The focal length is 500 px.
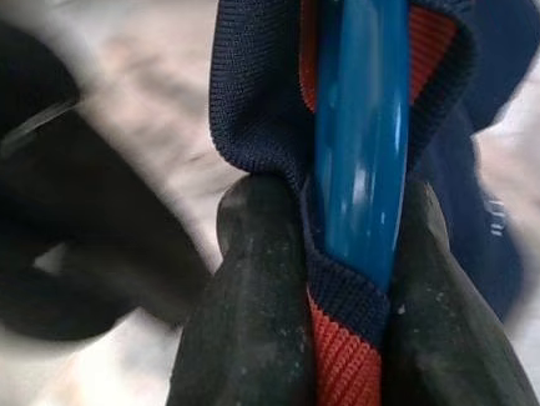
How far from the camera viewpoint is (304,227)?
0.220 feet

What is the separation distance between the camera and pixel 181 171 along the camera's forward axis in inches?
36.51

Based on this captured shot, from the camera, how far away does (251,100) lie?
8.3 cm

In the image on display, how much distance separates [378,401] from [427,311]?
0.038ft

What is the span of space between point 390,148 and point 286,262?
0.063 ft

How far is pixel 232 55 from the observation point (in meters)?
0.079

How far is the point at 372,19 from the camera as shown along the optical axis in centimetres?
5.9

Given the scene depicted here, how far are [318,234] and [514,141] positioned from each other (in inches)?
34.69

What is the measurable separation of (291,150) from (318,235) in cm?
2.3

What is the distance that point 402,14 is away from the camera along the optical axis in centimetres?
5.8

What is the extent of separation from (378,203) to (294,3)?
0.035m

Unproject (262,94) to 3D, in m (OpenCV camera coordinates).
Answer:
(-0.001, -0.018, 0.083)

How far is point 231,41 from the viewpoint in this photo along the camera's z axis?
7.8 centimetres

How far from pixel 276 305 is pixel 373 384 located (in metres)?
0.014

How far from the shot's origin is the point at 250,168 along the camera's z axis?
8.6cm

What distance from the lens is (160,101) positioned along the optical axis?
1.006 m

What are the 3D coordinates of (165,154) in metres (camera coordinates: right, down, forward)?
(-0.198, -0.092, 0.950)

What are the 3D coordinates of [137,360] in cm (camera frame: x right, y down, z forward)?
(-20.9, 24.8, 81.2)
